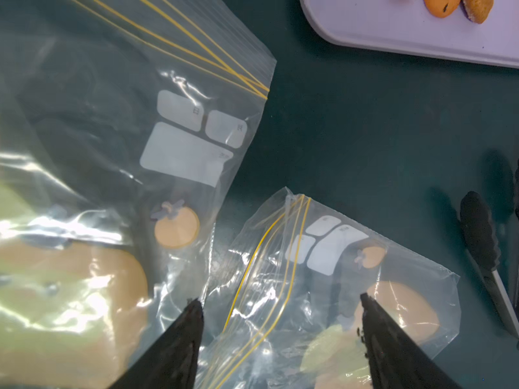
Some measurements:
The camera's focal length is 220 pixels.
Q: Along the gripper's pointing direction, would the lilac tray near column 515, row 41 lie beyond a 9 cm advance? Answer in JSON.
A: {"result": true}
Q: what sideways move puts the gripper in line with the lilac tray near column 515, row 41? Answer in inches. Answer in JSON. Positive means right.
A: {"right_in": 9.1}
